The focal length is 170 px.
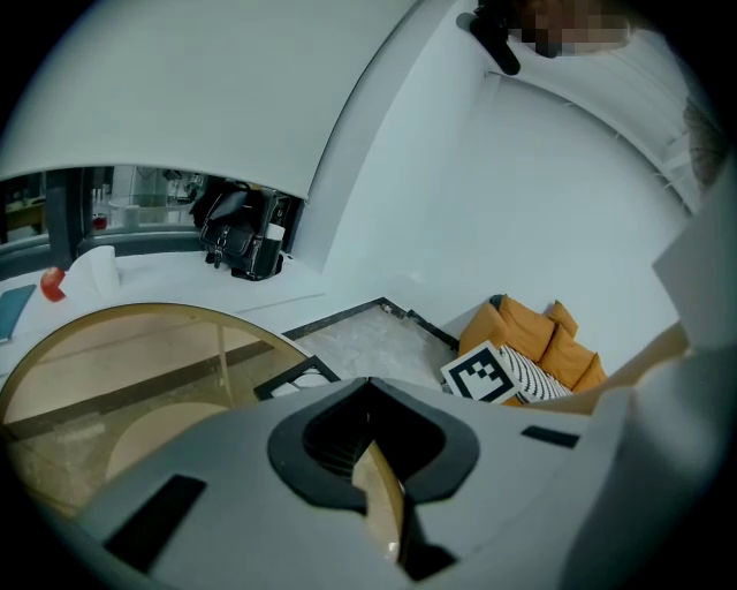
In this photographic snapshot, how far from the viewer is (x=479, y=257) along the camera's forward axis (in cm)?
128.7

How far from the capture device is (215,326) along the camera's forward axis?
10.94 inches

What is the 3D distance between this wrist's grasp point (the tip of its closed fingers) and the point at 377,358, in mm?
987

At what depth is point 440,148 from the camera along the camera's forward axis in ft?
2.990

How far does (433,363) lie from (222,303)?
4.316ft

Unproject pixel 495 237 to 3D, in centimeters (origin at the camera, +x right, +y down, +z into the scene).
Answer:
(104.0, -46.6, 119.5)

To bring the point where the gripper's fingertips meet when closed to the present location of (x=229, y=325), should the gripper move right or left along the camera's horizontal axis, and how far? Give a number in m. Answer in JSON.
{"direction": "left", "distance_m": 0.279}

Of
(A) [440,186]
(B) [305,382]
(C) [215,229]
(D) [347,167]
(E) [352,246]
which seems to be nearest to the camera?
(B) [305,382]

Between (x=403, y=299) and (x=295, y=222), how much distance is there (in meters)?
1.212

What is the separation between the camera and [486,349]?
0.544 ft

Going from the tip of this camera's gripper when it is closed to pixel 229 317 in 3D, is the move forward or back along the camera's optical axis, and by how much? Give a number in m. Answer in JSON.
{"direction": "forward", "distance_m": 0.171}

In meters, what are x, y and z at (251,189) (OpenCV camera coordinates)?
(-0.413, -0.375, 0.492)

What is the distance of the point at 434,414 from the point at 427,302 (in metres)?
1.609

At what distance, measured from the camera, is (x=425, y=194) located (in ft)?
3.668

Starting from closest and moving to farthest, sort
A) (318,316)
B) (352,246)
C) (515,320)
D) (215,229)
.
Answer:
(215,229), (352,246), (318,316), (515,320)

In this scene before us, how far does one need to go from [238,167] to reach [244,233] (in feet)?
0.732

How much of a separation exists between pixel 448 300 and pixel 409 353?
0.627 metres

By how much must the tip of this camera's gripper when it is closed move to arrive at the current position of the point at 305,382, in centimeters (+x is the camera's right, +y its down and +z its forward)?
(-10.0, 7.5, 12.2)

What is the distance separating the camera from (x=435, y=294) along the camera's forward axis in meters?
1.527

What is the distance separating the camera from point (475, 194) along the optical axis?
1.195 m

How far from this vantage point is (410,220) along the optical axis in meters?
1.162

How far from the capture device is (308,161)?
0.580m

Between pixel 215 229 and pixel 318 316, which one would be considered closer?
pixel 215 229

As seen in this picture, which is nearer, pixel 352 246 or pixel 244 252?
pixel 244 252

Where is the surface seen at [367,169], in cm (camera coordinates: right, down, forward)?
(-0.1, -49.6, 60.2)

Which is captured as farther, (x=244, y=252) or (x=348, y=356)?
(x=348, y=356)

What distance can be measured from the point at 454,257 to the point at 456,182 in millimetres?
655
